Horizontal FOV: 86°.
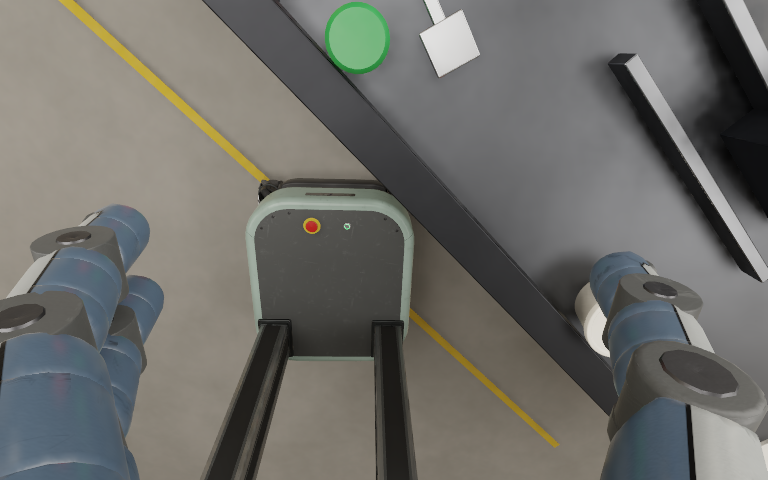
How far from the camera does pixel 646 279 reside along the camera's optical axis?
110 millimetres

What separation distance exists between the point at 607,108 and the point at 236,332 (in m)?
1.505

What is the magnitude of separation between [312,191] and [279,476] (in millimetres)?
1511

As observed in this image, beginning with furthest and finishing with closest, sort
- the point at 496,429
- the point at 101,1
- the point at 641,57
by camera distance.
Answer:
the point at 496,429, the point at 101,1, the point at 641,57

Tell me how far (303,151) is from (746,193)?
43.55 inches

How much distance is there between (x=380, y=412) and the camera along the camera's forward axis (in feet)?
3.203

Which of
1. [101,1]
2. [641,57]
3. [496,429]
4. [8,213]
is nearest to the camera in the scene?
[641,57]

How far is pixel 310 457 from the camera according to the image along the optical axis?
6.307ft

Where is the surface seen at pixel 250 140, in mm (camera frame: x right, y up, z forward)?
(-423, 315, 1318)

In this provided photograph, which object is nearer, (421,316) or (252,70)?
(252,70)

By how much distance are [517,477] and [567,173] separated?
78.44 inches

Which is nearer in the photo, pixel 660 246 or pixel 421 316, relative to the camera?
pixel 660 246

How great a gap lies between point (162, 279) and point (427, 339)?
102.4 centimetres

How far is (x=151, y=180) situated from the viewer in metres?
1.364

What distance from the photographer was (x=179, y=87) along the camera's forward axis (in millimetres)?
1248

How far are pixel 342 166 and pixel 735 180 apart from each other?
3.389ft

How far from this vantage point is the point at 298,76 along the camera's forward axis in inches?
16.64

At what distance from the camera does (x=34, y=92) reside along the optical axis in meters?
1.244

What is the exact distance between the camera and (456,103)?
1.545 ft

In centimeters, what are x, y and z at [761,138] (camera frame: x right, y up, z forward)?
(40.2, 10.8, 44.3)

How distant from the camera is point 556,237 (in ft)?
1.784

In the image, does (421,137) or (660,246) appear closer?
(421,137)

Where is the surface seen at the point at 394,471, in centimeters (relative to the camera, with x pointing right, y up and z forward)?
(2.1, -46.7, 83.9)
